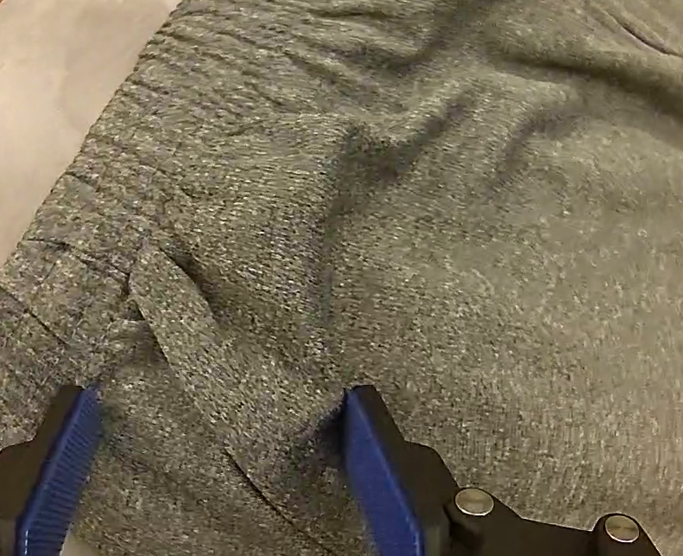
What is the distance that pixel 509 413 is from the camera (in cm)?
13.3

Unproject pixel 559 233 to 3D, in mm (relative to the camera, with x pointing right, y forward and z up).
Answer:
(69, 158, 13)

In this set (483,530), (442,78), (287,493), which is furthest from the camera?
(442,78)

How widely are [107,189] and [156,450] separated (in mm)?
71

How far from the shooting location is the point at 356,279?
137 mm

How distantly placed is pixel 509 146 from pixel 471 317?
0.057 metres

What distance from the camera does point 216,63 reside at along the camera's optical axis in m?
0.154

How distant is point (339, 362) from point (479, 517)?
0.059m

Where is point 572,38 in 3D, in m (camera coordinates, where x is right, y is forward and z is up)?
(0.092, 0.176, 0.087)

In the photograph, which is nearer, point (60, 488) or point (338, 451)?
point (60, 488)

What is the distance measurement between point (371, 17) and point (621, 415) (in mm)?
146

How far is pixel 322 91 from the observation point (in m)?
0.154

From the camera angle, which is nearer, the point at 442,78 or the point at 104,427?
the point at 104,427

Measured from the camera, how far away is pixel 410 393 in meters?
0.131

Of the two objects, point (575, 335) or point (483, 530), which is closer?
point (483, 530)

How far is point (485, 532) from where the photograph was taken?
7.3 cm

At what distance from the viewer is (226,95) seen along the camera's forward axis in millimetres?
150

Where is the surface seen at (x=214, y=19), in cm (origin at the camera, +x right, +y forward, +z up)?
(-3.9, 16.1, 8.7)

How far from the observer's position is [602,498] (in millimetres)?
130

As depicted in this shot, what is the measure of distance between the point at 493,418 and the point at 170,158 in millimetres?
111

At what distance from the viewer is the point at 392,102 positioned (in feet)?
0.518

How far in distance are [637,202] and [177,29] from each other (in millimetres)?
168

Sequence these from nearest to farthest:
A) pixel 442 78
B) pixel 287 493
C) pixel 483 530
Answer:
pixel 483 530
pixel 287 493
pixel 442 78
